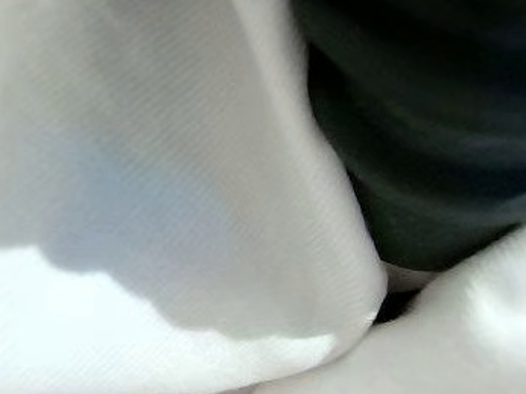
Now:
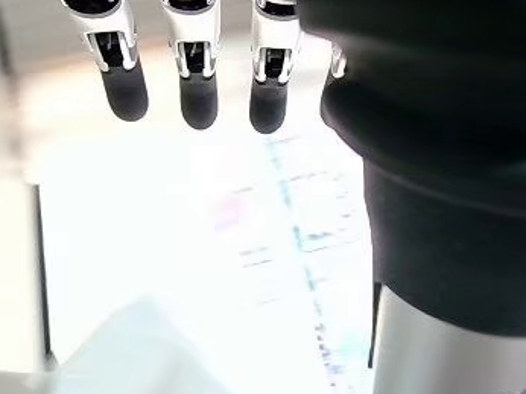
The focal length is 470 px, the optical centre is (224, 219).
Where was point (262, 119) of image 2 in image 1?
moved
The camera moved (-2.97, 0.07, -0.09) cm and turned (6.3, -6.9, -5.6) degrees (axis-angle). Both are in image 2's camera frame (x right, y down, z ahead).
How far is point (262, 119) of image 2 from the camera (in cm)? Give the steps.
In image 1: it moved, so can't triangulate
Depth by eye ~ 18.8 cm
